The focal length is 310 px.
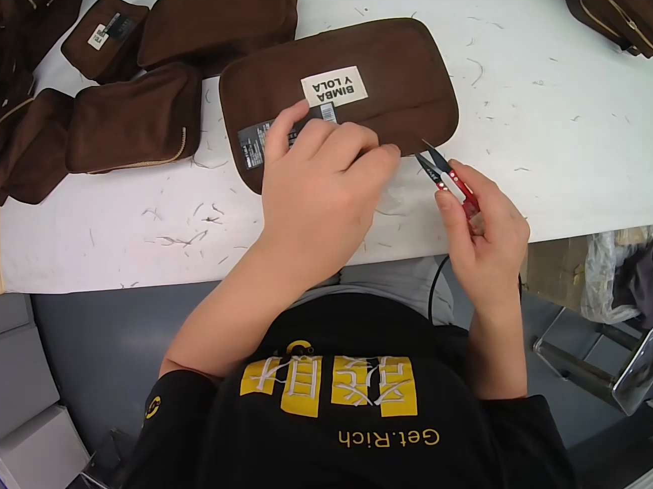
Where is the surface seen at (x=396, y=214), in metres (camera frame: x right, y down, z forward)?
(0.075, -0.032, 0.324)

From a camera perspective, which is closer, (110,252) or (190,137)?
(190,137)

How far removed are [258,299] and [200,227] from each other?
0.146m

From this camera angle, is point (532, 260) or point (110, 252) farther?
point (532, 260)

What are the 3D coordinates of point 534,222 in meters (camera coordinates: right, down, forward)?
(0.249, -0.029, 0.311)

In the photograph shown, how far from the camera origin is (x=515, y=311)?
262 mm

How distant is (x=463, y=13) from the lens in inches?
11.89

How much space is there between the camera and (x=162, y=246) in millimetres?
342

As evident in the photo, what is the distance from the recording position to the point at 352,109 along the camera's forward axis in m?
0.238

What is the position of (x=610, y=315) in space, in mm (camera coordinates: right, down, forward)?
(543, 139, 393)

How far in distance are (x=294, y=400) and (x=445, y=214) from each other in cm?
19.9

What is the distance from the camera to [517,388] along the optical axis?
11.59 inches

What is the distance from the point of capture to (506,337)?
0.269 meters

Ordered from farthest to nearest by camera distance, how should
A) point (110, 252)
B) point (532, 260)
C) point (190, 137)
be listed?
point (532, 260) > point (110, 252) > point (190, 137)

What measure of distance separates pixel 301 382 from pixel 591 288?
1.798 feet

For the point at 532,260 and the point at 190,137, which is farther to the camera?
the point at 532,260

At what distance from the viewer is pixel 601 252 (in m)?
0.400

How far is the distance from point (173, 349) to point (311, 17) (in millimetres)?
431

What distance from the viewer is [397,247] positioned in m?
0.321

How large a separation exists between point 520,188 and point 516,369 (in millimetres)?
217

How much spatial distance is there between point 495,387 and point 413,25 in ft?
1.266

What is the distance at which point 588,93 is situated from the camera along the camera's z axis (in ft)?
0.945

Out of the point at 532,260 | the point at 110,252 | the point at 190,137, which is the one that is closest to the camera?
the point at 190,137
